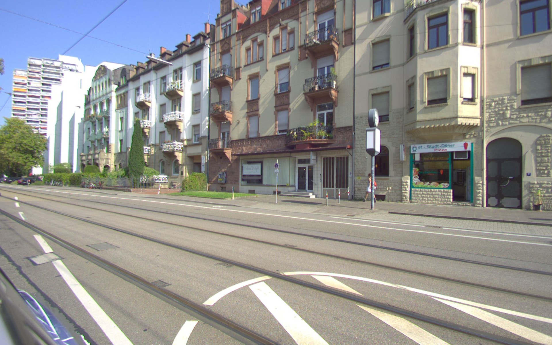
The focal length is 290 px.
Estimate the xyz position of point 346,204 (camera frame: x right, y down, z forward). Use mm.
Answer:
(4633, 1955, 17675)

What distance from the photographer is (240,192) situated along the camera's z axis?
2715cm

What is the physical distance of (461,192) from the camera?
19.9 m

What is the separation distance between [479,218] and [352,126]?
10.1 meters

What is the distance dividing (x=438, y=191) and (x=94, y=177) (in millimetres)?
41506

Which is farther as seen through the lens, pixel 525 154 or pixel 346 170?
pixel 346 170

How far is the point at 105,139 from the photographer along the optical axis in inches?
1869

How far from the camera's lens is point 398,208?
15064mm

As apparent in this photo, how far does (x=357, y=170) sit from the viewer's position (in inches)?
779

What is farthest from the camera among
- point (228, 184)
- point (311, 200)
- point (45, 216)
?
point (228, 184)

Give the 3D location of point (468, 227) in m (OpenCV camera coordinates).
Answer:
(7.19, 1.99, 10.48)

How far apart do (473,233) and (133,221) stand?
11148 mm

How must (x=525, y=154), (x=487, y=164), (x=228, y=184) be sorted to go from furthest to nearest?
(x=228, y=184) > (x=487, y=164) > (x=525, y=154)

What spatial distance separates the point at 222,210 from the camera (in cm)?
1504

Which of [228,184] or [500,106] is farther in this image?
[228,184]

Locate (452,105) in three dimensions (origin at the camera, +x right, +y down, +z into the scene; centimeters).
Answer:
(964, -344, 1534)

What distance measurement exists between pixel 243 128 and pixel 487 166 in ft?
61.9

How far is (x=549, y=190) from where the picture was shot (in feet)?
44.6

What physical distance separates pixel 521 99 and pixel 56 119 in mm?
93794

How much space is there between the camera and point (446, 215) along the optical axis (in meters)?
12.6

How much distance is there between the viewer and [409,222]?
38.8 ft

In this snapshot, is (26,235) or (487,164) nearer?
(26,235)

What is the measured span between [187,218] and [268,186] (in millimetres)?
14786
